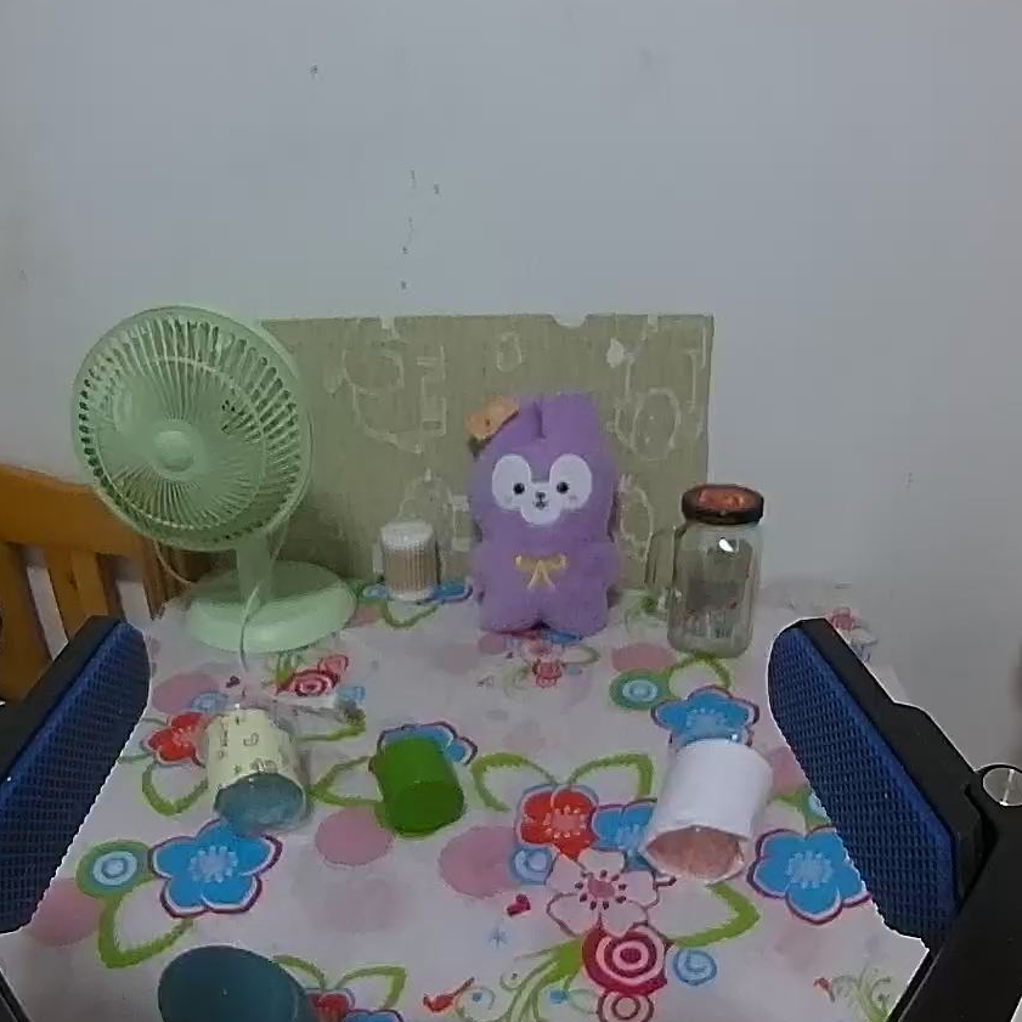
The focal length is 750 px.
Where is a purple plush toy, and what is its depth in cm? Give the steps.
Pixel: (547, 480)
Edges: (541, 398), (547, 628)
Size in pixels = √((547 − 541)² + (628 − 398)²) = 230 px
Real size ≈ 21.7 cm
Depth = focal length × real size ÷ size in pixels = 750 × 21.7 ÷ 230 = 70.8 cm
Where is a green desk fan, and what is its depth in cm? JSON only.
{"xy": [190, 419], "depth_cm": 57.2}
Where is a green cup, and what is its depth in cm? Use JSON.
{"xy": [412, 771], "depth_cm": 42.9}
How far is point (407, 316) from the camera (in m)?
0.744
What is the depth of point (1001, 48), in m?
0.563
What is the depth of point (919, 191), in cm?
62.1
